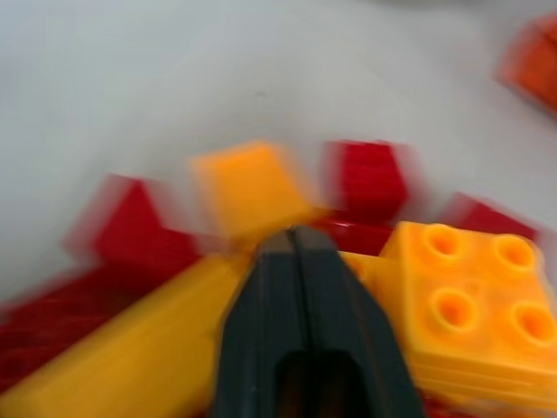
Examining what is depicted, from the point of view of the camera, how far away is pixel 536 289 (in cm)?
8.9

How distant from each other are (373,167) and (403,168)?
0.013 metres

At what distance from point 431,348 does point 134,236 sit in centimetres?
9.4

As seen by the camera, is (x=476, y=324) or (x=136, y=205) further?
(x=136, y=205)

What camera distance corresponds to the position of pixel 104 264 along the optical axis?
11.5 centimetres

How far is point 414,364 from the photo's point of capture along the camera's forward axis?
0.082 m

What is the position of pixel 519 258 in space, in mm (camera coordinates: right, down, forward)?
(64, 13, 94)

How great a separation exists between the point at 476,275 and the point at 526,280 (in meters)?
0.012

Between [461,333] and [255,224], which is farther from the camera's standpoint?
[255,224]

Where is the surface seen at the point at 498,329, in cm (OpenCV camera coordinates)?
(5.1, 2.8, 8.3)

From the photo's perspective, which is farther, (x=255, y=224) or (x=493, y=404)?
(x=255, y=224)

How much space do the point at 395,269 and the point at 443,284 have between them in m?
0.012

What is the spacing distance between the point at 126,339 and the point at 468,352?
0.078 m

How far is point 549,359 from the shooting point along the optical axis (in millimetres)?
80

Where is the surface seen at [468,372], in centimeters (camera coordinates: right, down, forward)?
(4.3, 3.7, 8.1)

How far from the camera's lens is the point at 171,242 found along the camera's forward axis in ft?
0.393

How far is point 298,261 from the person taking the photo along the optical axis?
7.2 cm

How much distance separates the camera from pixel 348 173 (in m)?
0.147

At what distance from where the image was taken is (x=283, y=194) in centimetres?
13.1

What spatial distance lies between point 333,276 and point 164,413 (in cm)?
5.0

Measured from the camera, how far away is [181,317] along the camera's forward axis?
0.089 meters
